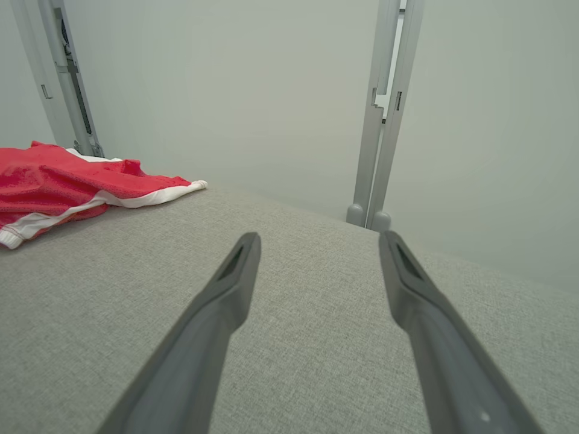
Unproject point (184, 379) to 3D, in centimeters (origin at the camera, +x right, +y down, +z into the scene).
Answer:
(-2.1, 3.3, 6.0)

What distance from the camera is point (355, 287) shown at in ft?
0.879

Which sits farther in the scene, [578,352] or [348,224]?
[348,224]

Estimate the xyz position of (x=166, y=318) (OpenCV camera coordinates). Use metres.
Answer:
(-0.094, 0.079, 0.234)

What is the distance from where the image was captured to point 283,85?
2.245 ft

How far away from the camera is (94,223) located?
355 mm

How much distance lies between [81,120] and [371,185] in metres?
1.058

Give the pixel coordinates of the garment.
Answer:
[24,181]

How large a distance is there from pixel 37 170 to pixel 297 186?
1.805 ft

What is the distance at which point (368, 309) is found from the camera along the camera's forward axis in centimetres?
24.5

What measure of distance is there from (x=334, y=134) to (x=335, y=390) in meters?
0.575

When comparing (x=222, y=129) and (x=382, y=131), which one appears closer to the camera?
(x=382, y=131)

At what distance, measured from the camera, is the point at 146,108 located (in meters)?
0.944

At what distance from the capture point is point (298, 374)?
0.638 feet

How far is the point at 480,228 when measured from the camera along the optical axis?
591mm

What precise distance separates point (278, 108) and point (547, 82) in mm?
520

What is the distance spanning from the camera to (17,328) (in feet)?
0.744

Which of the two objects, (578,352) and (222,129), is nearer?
(578,352)
